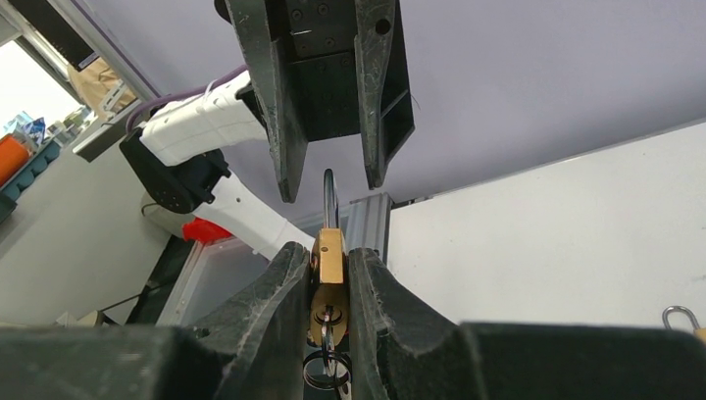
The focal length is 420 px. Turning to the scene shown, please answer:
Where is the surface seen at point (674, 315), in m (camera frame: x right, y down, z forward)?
(0.375, 0.135, 0.504)

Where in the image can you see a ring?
(333, 356)

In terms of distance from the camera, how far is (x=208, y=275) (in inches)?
40.17

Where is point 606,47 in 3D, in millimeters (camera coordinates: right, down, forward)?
(384, -232, 648)

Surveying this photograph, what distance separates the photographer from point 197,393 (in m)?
0.035

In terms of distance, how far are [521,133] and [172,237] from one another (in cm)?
254.3

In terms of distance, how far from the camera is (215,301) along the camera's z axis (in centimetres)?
94.2

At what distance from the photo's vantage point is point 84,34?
2.282ft

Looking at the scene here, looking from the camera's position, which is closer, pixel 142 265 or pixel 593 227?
pixel 593 227

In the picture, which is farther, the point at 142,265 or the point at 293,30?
the point at 142,265

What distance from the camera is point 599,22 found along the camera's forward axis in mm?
624

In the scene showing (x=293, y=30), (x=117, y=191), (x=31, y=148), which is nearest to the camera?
(x=293, y=30)

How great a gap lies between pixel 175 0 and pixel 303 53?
1.775 feet

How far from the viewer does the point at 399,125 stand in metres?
0.246

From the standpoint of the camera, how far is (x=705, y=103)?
0.692m

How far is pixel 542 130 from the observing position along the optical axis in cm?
76.1

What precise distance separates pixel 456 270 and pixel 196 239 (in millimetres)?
728

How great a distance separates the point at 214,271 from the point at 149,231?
1.887 m

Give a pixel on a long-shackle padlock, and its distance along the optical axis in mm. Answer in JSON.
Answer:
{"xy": [327, 262], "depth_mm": 127}
